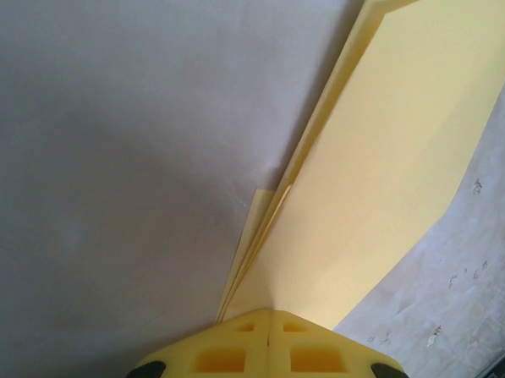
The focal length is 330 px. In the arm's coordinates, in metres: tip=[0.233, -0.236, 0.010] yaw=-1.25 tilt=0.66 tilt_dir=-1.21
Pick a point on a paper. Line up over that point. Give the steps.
Paper: pixel (397, 161)
Where the gripper would land: (265, 324)
Gap right in the image ~ 0.050 m
Gap up in the image ~ 0.039 m
Image right, in the arm's axes = (cos(yaw), sin(yaw)) = (cos(-1.25), sin(-1.25)) = (0.315, -0.949)
Image up, in the arm's axes = (-sin(yaw), cos(yaw)) = (0.949, 0.315)
Move = gap right * image right + gap up * image up = 0.050 * (0.315, -0.949) + 0.039 * (0.949, 0.315) = (0.053, -0.035) m
New position = tip + move = (0.233, -0.236) + (0.053, -0.035) = (0.286, -0.271) m
Length of the move = sqrt(0.053**2 + (-0.035)**2) = 0.064 m
Lined up before the move (within 0.02 m)? 0.064 >= 0.02, so no
